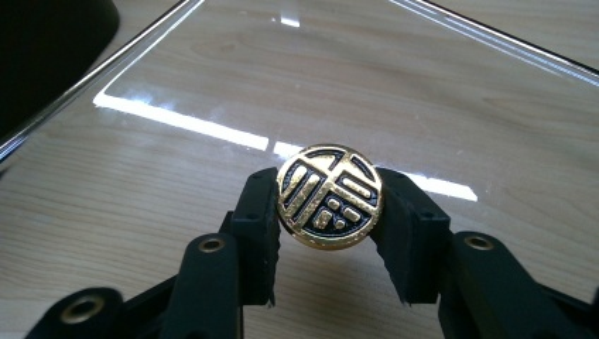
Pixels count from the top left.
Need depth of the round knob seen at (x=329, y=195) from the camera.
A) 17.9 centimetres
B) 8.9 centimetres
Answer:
B) 8.9 centimetres
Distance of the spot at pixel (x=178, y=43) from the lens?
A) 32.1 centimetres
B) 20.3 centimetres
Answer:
B) 20.3 centimetres
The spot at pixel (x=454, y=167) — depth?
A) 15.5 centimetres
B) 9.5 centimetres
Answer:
A) 15.5 centimetres
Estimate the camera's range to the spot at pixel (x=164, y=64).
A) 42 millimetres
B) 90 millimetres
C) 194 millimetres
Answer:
C) 194 millimetres
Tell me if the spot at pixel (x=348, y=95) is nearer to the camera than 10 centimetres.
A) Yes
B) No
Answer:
B) No
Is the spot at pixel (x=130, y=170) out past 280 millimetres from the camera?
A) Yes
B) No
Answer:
B) No
